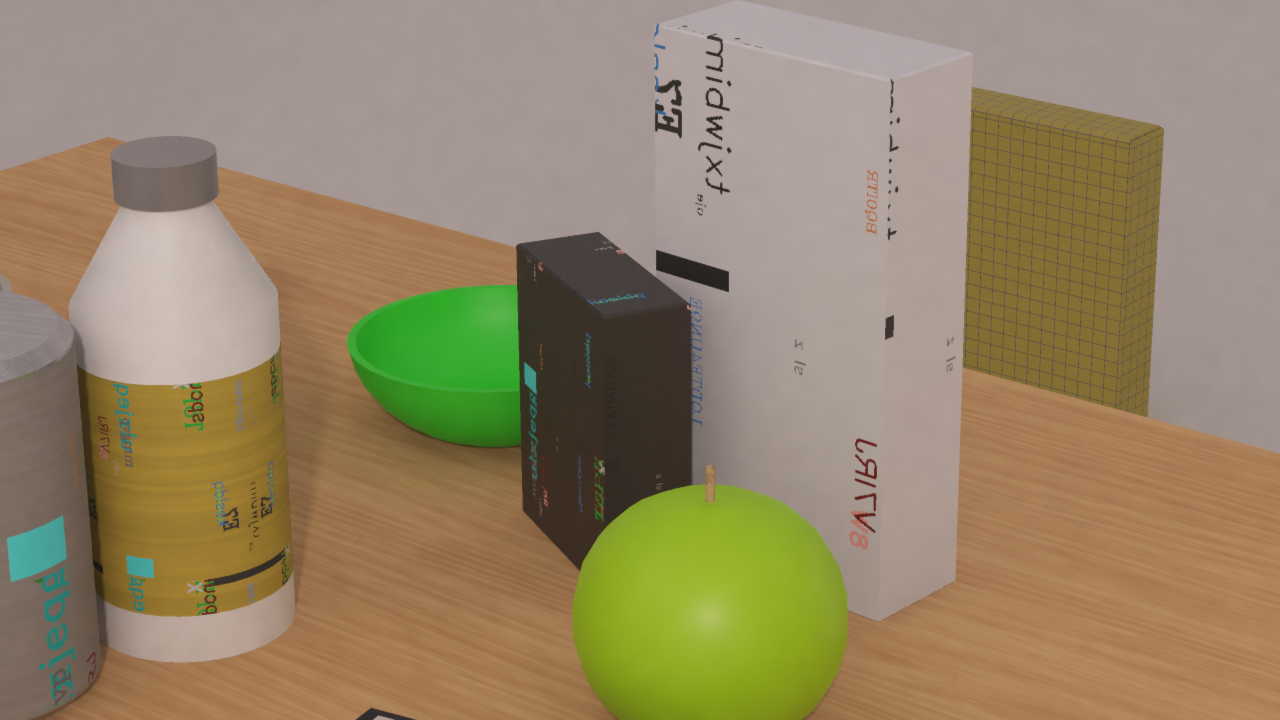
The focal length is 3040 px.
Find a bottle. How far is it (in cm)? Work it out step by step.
Pixel: (182, 418)
Edges: (159, 136), (203, 660)
Span in pixels = √((203 − 159)² + (660 − 136)²) = 526 px
Actual span ≈ 15.4 cm
Distance = focal length × actual span ÷ span in pixels = 3040 × 15.4 ÷ 526 = 89.0 cm
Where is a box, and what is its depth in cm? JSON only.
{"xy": [598, 387], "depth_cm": 90.7}
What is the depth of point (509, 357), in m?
1.092
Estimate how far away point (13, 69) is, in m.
3.909
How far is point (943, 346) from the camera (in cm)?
90.3
